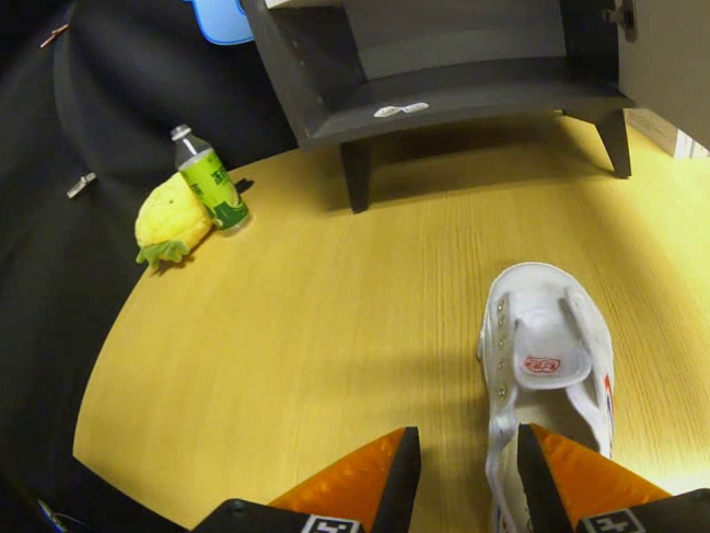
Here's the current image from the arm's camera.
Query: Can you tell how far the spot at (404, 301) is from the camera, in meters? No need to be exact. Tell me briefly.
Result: The spot at (404, 301) sits 0.30 meters from the camera.
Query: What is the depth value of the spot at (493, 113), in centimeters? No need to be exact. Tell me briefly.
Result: The depth of the spot at (493, 113) is 28 centimeters.
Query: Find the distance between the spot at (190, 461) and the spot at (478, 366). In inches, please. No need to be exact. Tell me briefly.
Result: As the crow flies, the spot at (190, 461) to the spot at (478, 366) is 11 inches.
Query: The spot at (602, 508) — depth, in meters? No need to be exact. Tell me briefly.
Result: In camera coordinates, the spot at (602, 508) has a depth of 0.06 meters.
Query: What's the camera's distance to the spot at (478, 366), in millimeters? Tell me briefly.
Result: The depth of the spot at (478, 366) is 228 millimeters.
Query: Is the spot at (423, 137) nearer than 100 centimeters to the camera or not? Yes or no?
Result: Yes.
